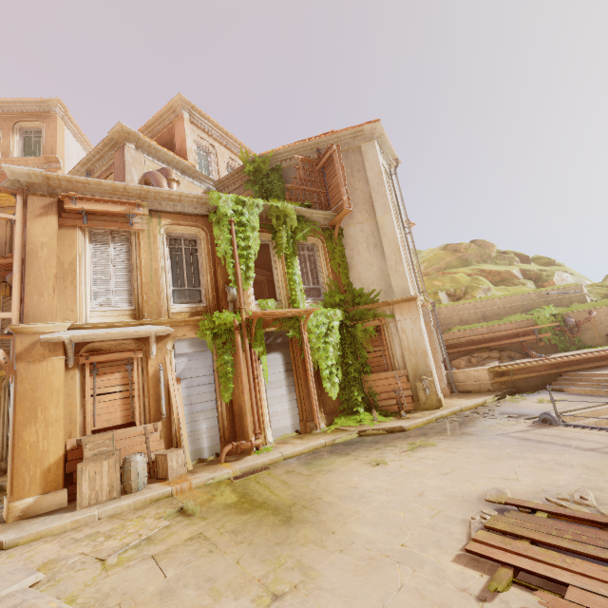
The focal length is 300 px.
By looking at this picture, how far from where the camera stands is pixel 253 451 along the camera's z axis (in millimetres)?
9422

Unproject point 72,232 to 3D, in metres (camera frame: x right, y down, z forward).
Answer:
(-7.04, -2.18, 9.26)

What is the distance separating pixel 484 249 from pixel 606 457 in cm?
2791

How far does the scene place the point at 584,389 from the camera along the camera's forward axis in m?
11.1

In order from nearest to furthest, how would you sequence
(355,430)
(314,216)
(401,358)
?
(355,430) → (401,358) → (314,216)

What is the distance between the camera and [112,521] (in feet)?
21.2

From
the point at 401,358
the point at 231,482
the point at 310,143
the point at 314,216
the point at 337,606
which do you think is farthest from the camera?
the point at 310,143

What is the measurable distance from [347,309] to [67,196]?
1038cm

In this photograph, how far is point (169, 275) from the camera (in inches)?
415

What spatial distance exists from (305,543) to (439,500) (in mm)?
2365

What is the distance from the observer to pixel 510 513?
166 inches

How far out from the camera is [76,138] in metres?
20.9

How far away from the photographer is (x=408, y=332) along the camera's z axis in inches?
495

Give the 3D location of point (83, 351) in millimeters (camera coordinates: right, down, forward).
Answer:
(-6306, 1343, 8680)

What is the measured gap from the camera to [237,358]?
10.4 m

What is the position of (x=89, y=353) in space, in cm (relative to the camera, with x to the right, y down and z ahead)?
(-601, 140, 853)

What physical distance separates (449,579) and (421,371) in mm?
9376

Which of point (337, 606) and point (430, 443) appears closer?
point (337, 606)

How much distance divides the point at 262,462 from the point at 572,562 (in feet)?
22.6

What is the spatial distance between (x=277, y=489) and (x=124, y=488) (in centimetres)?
399

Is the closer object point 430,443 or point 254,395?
point 430,443

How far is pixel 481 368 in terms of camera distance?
14.2 meters

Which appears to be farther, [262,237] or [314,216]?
[314,216]
